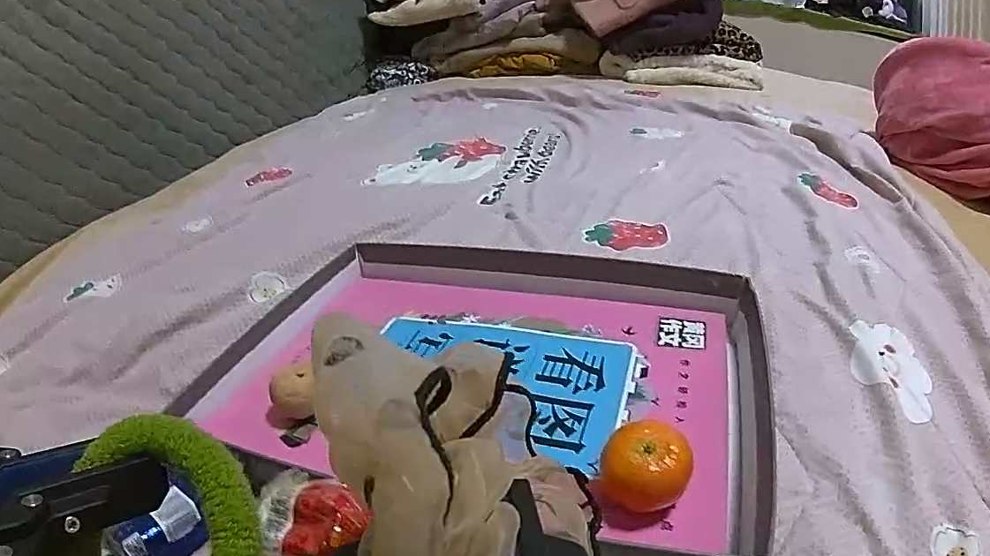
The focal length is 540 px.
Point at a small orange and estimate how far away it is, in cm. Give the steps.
Location: (645, 463)
Endpoints: (626, 508), (665, 422)
Apparent span = √((665 − 626)² + (508 − 422)²) = 94 px
True span ≈ 3.9 cm
Distance from the camera = focal length × true span / apparent span = 540 × 3.9 / 94 = 22.4 cm
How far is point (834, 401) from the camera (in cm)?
25.8
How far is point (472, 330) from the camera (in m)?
0.355
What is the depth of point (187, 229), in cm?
57.5
